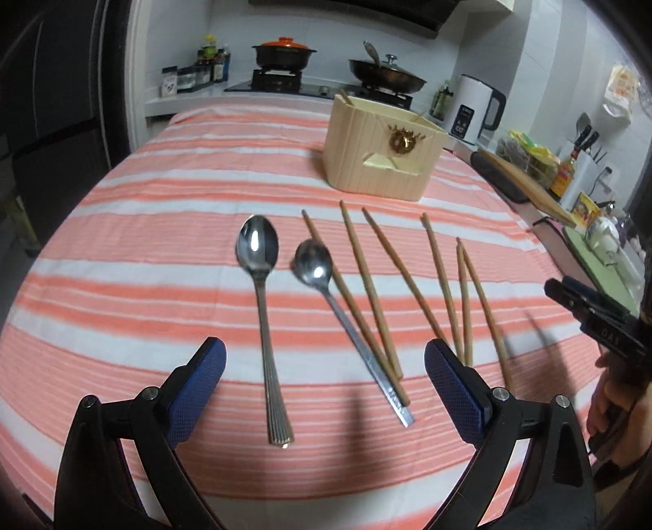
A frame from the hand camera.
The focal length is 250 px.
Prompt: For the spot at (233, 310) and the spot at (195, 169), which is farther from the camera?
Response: the spot at (195, 169)

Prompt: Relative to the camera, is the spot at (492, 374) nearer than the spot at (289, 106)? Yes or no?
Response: yes

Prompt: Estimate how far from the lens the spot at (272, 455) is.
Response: 123mm

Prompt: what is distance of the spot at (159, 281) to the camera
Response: 194mm

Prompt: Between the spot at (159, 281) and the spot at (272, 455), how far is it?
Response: 172mm

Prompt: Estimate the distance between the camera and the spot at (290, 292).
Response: 215mm

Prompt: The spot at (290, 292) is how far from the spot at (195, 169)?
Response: 270mm

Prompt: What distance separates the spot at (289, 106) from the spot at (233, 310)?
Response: 647mm

